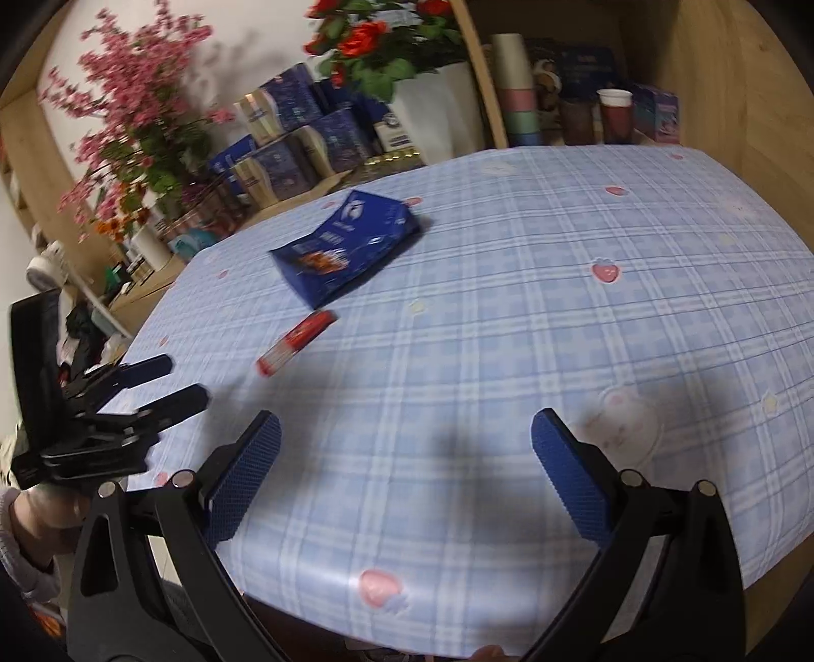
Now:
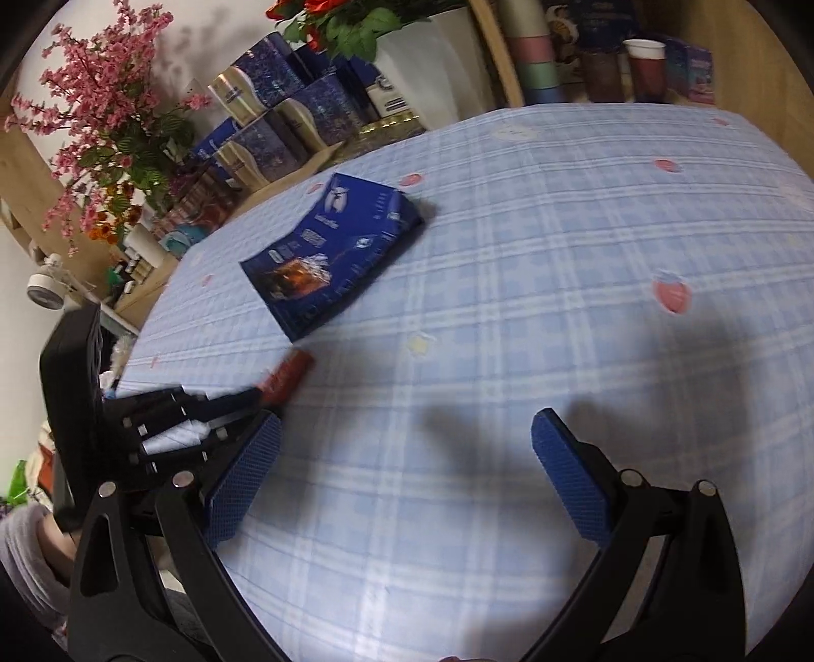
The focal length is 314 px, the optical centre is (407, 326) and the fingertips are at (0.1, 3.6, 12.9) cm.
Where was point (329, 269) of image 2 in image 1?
[348, 257]
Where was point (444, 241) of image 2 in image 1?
[437, 242]
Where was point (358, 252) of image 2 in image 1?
[372, 246]
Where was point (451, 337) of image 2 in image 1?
[441, 300]
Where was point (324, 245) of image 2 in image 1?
[343, 242]
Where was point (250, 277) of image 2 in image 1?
[279, 262]
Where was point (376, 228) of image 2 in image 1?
[386, 231]
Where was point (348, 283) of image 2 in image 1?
[363, 266]
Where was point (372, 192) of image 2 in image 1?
[384, 205]
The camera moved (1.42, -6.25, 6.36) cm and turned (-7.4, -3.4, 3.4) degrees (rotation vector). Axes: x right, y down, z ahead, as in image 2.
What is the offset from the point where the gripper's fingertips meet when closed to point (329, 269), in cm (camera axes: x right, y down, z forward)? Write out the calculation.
In image 1: (348, 257)
Lens distortion: small
With the camera's turn undone = (348, 257) rotated by (7.4, 3.4, -3.4) degrees = (360, 217)
Parallax in y = 217 - 269 = -52 px
Pixels from centre = 217 - 326 = -109 px
Depth = (focal length * move down - pixels from centre * move ahead) / parallax = (314 * (-6.25) - (-109) * 6.36) / (-52) = (-1962.5 - (-693.24)) / (-52) = -1269.26 / (-52) = 24.4 cm
Right of the camera: about -6.3 cm
Down from the camera: about -4.6 cm
From the fingertips = (right, down, depth) - fingertips = (-6.3, -4.6, 24.4) - (0.1, 3.6, 12.9) = (-6.4, -8.2, 11.5) cm
Would closing now pinch that exact spot? no
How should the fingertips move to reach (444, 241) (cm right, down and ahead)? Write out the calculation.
In image 1: (437, 242)
Lens distortion: small
With the camera's turn undone = (437, 242) rotated by (7.4, 3.4, -3.4) degrees = (451, 194)
Parallax in y = 194 - 241 = -47 px
Pixels from centre = 194 - 326 = -132 px
Depth = (focal length * move down - pixels from centre * move ahead) / parallax = (314 * (-6.25) - (-132) * 6.36) / (-47) = (-1962.5 - (-839.52)) / (-47) = -1122.98 / (-47) = 23.9 cm
Right of the camera: about 2.8 cm
Down from the camera: about -6.6 cm
From the fingertips = (right, down, depth) - fingertips = (2.8, -6.6, 23.9) - (0.1, 3.6, 12.9) = (2.7, -10.2, 11.0) cm
Would closing now pinch that exact spot? no
